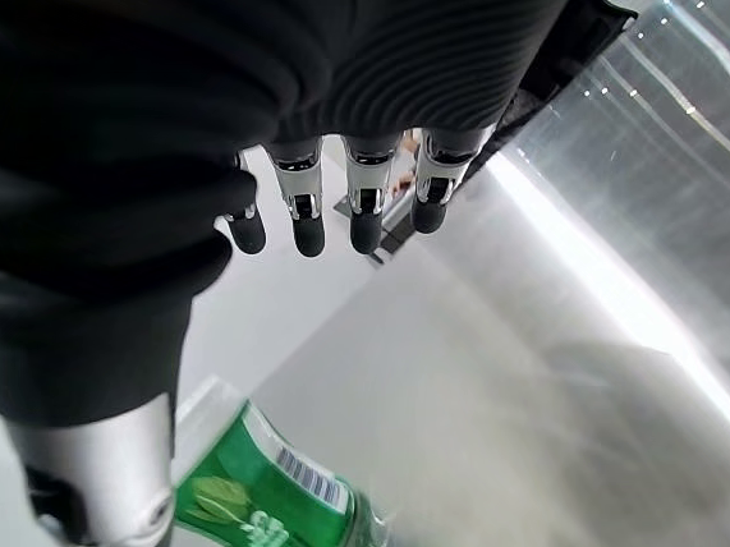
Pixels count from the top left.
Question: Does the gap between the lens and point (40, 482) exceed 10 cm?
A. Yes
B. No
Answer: B. No

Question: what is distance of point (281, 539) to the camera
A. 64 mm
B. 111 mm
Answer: B. 111 mm

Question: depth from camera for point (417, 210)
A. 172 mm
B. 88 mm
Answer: A. 172 mm

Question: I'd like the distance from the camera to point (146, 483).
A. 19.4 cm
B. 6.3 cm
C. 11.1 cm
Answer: B. 6.3 cm

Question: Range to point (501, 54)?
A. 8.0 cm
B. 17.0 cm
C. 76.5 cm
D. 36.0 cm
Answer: A. 8.0 cm

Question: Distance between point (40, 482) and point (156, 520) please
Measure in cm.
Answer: 2.0 cm

